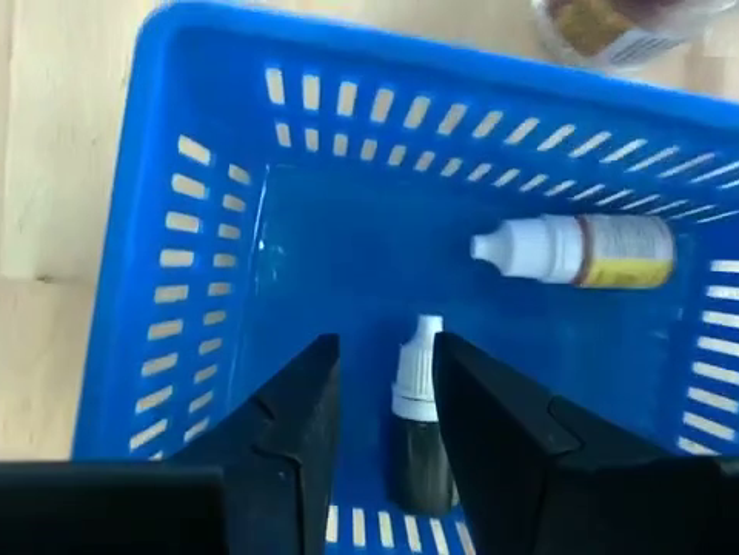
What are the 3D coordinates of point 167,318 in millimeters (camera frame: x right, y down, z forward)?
(-40, 8, 96)

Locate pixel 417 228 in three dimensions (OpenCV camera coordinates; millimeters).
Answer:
(13, -13, 138)

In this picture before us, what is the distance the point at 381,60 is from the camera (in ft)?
0.27

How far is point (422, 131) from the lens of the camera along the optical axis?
0.11 m

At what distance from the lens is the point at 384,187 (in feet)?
0.45

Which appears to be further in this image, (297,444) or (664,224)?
(664,224)

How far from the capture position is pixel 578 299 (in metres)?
0.14

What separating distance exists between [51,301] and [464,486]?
0.383ft

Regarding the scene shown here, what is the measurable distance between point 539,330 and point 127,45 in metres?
0.14

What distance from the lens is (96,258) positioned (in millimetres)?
133

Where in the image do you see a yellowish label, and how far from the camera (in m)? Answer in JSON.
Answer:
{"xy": [627, 267], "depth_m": 0.125}

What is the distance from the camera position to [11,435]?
13.3cm

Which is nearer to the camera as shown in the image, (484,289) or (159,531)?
(159,531)

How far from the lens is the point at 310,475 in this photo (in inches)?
2.65

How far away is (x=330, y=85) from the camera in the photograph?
0.300ft

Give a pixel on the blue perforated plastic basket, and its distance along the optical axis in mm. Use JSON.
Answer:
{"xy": [193, 232], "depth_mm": 103}

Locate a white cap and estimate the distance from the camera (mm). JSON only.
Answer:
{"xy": [421, 409], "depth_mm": 124}

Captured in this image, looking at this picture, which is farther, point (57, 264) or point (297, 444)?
point (57, 264)

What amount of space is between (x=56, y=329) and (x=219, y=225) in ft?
0.20

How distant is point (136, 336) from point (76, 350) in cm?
6.2
